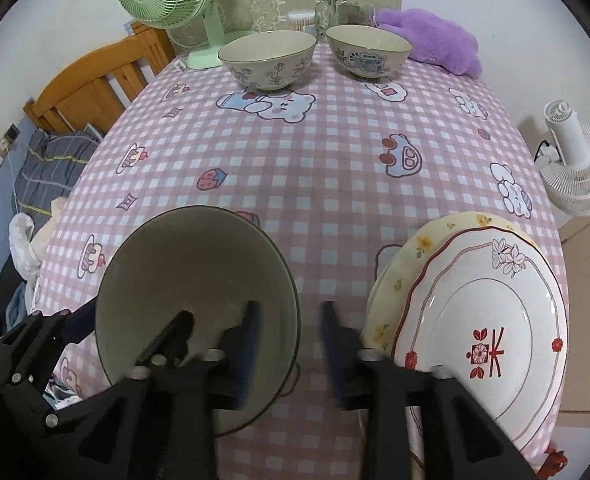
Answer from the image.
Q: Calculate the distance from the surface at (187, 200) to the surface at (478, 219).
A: 25.7 cm
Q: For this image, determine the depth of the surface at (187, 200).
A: 22.3 cm
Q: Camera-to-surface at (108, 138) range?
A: 29.6 cm
